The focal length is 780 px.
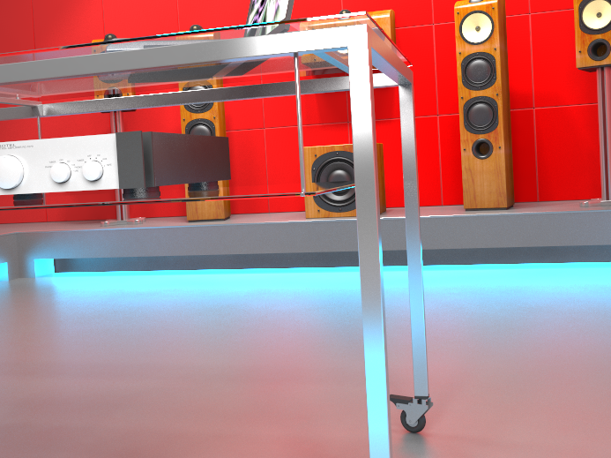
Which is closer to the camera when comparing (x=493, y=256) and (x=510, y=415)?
(x=510, y=415)

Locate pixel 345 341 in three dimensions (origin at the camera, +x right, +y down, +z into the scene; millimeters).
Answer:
(113, 325, 2286)

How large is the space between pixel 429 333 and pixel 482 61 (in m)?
1.85

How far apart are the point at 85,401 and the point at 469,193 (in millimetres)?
2501

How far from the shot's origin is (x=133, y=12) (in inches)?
185

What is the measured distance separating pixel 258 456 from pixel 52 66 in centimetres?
78

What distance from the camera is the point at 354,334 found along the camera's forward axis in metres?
2.37

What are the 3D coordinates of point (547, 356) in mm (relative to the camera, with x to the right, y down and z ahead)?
(609, 319, 2032)

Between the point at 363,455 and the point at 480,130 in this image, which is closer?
the point at 363,455

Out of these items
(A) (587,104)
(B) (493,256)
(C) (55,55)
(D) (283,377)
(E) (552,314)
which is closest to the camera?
(C) (55,55)

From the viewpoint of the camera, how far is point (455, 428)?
4.99ft

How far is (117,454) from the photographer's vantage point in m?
1.44

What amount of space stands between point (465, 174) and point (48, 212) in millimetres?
2690

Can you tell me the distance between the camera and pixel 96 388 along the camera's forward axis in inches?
74.7

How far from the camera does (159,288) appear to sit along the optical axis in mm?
3530

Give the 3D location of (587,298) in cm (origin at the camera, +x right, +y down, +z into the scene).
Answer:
(97, 24, 279)

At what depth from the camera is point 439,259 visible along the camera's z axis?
3.84 meters

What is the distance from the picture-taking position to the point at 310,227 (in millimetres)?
3762

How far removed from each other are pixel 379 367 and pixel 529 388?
0.92 m

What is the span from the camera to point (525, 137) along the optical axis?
14.0 feet

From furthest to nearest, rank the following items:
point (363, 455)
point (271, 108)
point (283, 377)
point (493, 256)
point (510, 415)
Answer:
1. point (271, 108)
2. point (493, 256)
3. point (283, 377)
4. point (510, 415)
5. point (363, 455)

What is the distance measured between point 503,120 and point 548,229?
23.3 inches

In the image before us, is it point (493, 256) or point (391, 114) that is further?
point (391, 114)
